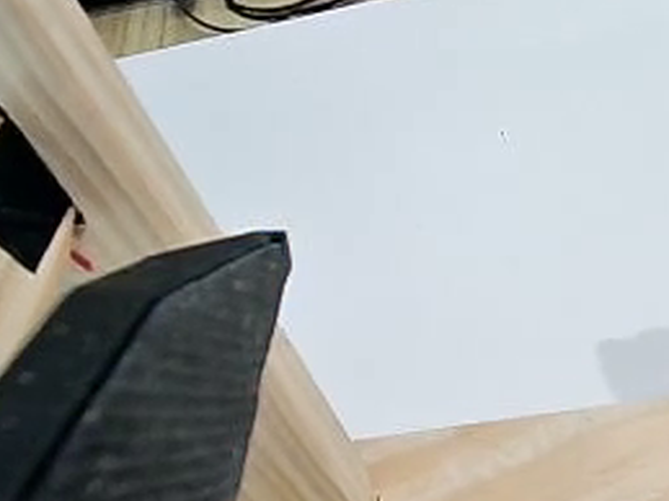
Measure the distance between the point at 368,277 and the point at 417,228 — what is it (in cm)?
3.0

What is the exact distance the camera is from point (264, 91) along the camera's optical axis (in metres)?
0.404

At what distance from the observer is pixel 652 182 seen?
286mm

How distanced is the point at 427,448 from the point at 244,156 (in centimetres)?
18.0

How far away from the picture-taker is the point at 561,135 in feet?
1.051

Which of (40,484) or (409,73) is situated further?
(409,73)

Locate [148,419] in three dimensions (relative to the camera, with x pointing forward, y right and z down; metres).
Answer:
(0.073, -0.015, 0.014)

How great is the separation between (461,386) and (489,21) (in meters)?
0.232

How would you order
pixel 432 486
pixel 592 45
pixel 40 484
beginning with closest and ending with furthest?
pixel 40 484 < pixel 432 486 < pixel 592 45

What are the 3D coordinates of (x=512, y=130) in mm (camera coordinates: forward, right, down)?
(332, 77, -53)

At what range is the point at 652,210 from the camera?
27.5cm

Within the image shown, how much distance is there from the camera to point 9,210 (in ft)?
0.422

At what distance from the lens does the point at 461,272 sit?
0.915 feet

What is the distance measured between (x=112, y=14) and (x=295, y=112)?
196 millimetres

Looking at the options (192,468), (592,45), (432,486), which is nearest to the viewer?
(192,468)

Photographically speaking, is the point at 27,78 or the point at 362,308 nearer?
the point at 27,78

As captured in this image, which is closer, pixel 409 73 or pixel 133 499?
pixel 133 499

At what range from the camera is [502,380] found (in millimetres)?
241

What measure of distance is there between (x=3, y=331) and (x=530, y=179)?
0.735 ft

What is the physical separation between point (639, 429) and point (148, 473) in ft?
0.575

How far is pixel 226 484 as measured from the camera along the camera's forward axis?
89 millimetres

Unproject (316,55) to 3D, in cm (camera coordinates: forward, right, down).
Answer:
(41.7, -0.8, -10.1)

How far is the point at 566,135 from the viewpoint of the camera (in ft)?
1.048
